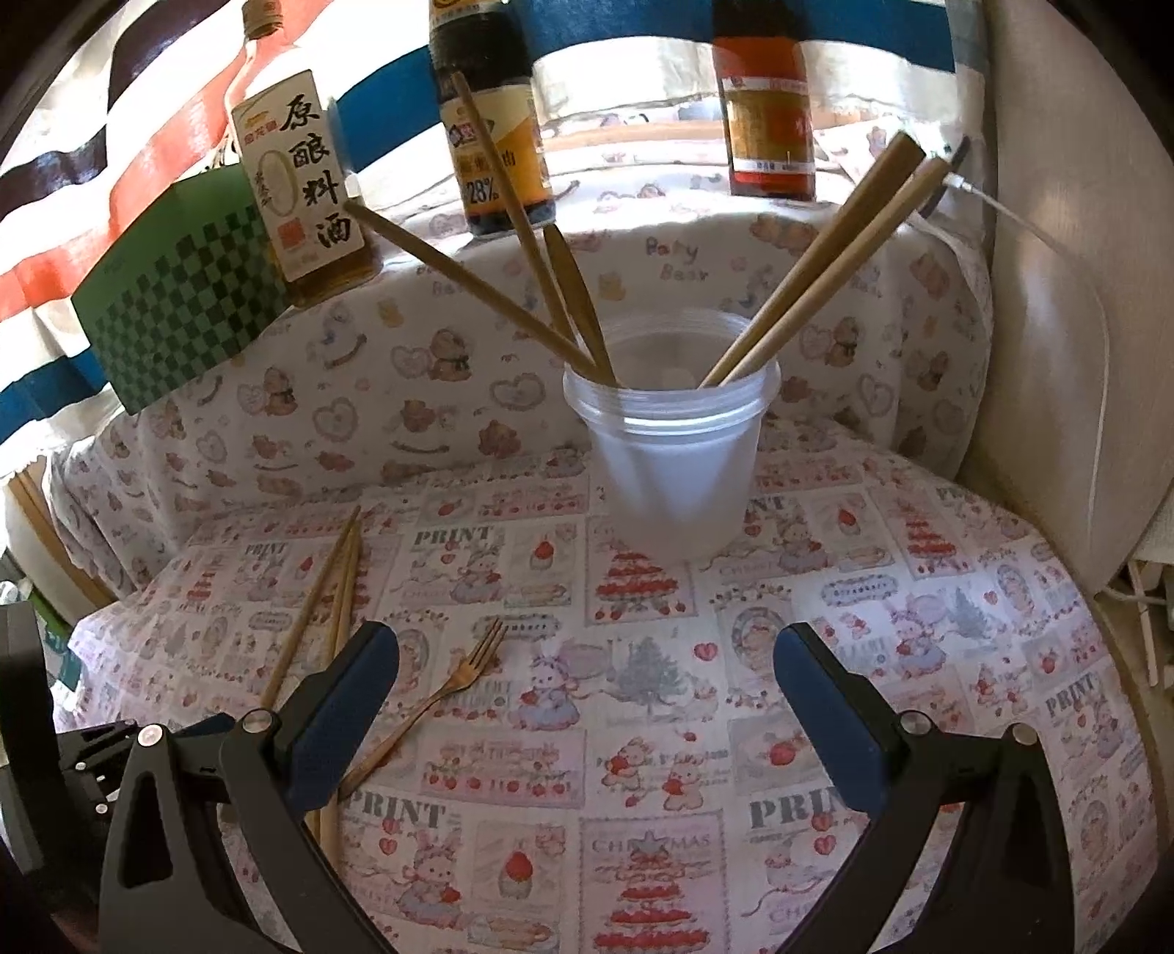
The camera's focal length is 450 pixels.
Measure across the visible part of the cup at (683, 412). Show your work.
Real span ≈ 12.9 cm
Endpoints: (646, 313), (732, 539)
Apparent span = √((732 − 646)² + (539 − 313)²) = 242 px
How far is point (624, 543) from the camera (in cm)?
24.6
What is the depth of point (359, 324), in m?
0.241
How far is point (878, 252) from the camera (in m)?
0.210
